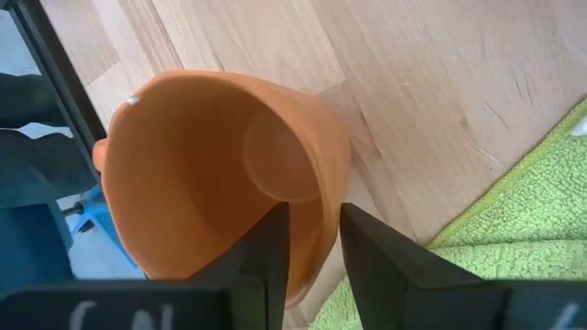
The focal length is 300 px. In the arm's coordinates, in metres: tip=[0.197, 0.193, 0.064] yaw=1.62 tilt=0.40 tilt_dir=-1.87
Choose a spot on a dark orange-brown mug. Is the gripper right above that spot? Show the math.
Dark orange-brown mug: at (215, 174)
Going straight down, the gripper lands at: (359, 171)
Error right in the picture: about -0.069 m
Error up in the picture: about 0.002 m
Picture right, in the arm's axes = (cos(yaw), sin(yaw)) = (cos(1.62), sin(1.62)) = (-0.049, 0.999)
Picture up, in the arm's axes = (-sin(yaw), cos(yaw)) = (-0.999, -0.049)
Move = error right * picture right + error up * picture up = -0.069 * (-0.049, 0.999) + 0.002 * (-0.999, -0.049) = (0.001, -0.069) m
New position = tip + move = (0.197, 0.193) + (0.001, -0.069) = (0.198, 0.124) m
Distance to move = sqrt(0.001^2 + (-0.069)^2) = 0.069 m
Lined up (within 0.02 m)? 0.069 >= 0.02, so no
